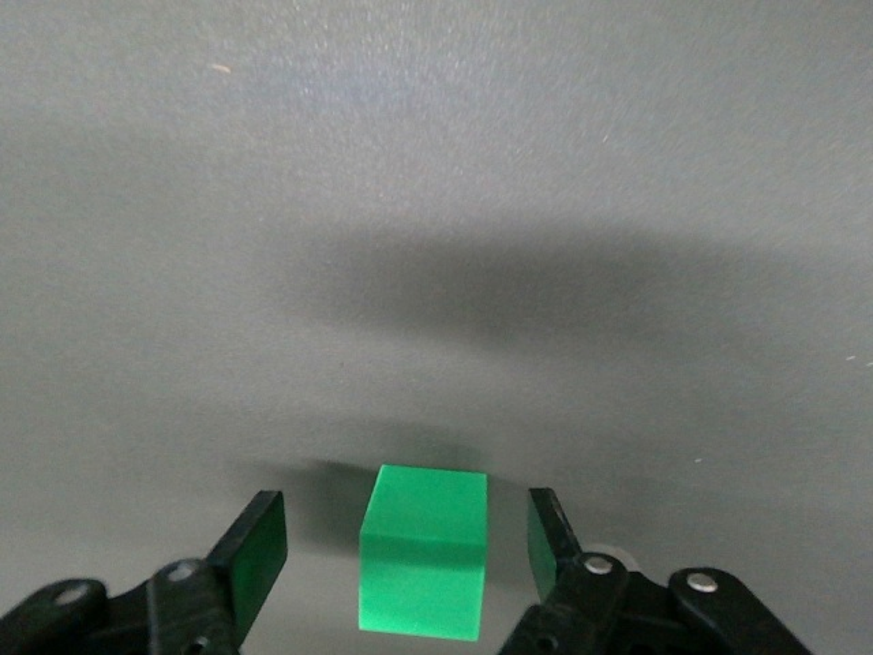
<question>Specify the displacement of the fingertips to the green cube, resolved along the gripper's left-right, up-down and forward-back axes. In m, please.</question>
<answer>0.006 m right; 0.010 m up; 0.014 m back</answer>
